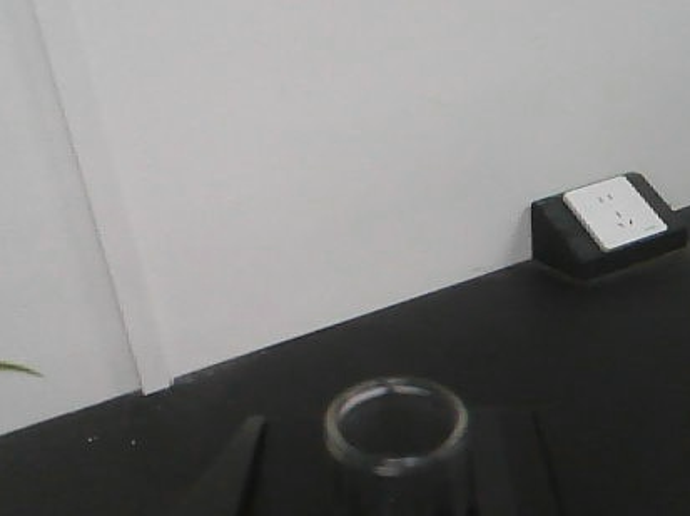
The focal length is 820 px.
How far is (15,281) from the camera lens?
0.701m

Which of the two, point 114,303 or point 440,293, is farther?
point 440,293

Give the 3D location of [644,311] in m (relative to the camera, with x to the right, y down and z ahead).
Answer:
(0.288, 0.052, 0.777)

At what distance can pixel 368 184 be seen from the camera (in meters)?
0.814

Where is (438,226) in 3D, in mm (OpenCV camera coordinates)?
(99, -33, 862)

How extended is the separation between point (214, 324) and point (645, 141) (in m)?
0.538

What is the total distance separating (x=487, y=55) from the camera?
825 millimetres

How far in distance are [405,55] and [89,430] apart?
0.444 m

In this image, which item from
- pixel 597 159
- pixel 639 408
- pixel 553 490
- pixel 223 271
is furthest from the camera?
pixel 597 159

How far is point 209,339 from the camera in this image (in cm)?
79.2

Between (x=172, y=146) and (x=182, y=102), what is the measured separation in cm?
3.8

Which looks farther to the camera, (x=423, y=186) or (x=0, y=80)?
(x=423, y=186)

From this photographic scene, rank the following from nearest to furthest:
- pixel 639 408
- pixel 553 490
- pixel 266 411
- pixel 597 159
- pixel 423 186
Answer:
pixel 553 490, pixel 639 408, pixel 266 411, pixel 423 186, pixel 597 159

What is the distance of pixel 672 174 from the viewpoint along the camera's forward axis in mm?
981

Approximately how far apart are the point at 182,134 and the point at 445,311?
1.024ft

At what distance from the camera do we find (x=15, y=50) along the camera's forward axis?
0.650 meters

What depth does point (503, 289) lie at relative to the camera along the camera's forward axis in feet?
2.833

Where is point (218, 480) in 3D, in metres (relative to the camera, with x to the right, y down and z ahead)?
(-0.015, 0.027, 0.101)

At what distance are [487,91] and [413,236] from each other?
16.6cm

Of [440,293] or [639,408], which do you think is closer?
[639,408]

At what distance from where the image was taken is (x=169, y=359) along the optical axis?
0.781 meters

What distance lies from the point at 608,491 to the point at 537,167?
42.7cm

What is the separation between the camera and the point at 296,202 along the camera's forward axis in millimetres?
787
